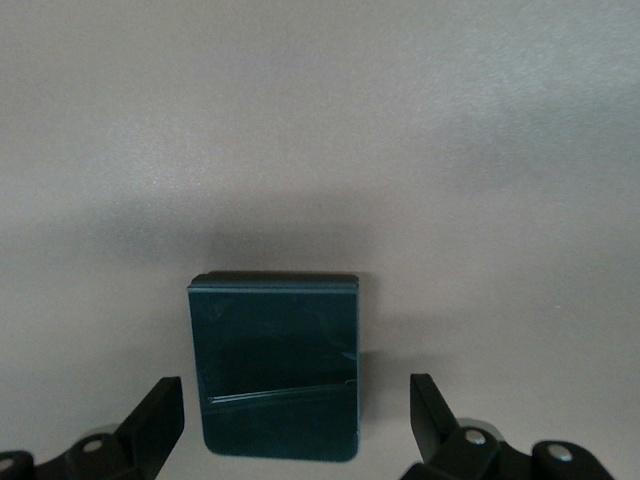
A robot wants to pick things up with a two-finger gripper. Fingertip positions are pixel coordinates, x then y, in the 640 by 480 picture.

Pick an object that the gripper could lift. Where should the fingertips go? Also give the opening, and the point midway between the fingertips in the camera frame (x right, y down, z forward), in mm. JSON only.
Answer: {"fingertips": [[190, 359], [382, 366]], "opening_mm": 90, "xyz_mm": [-18, 56, 178]}

